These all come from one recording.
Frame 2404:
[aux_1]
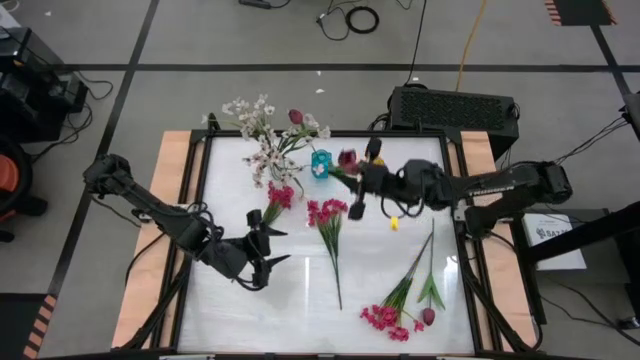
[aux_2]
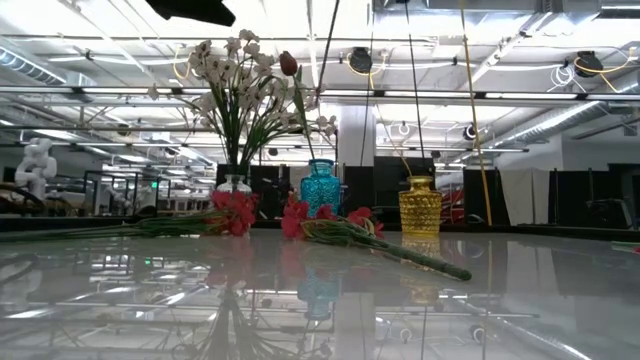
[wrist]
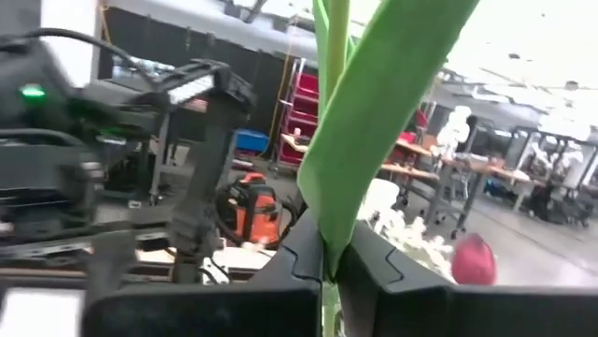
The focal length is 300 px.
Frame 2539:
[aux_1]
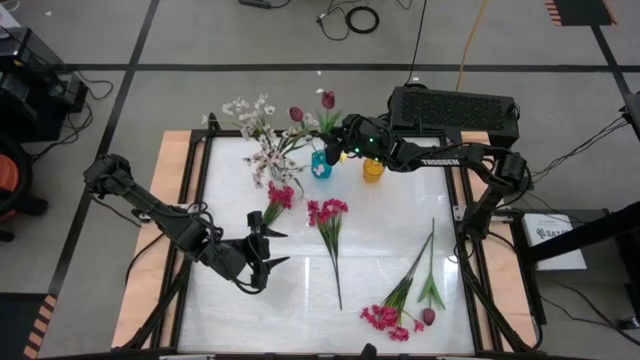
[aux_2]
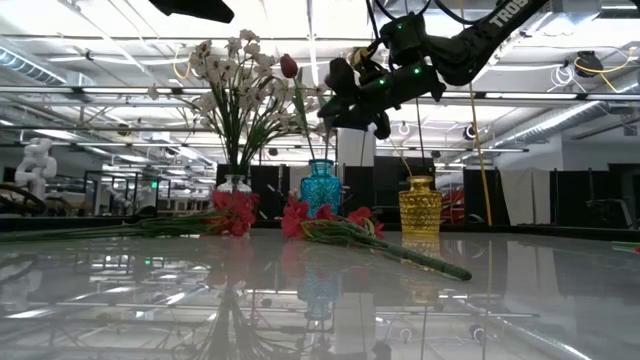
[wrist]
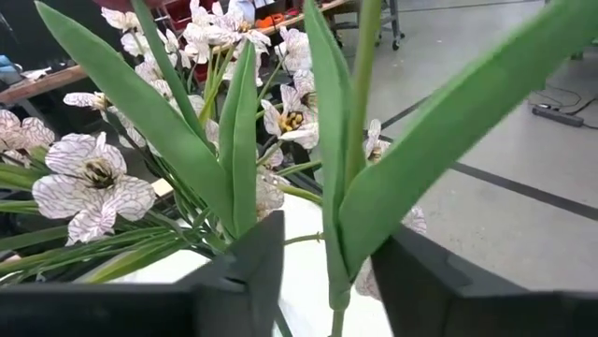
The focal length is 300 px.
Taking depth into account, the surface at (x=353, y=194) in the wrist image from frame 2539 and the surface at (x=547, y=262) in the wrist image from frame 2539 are 1.4 meters apart.
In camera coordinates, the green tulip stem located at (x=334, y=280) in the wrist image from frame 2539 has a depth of 0.1 meters.
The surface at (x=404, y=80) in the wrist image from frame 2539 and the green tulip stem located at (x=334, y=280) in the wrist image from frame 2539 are 2.9 meters apart.
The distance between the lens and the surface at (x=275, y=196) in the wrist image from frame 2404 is 2.2 meters.
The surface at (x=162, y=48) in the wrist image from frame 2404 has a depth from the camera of 4.0 meters.
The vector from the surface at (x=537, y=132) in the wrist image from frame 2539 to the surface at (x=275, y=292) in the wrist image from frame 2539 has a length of 2.2 meters.
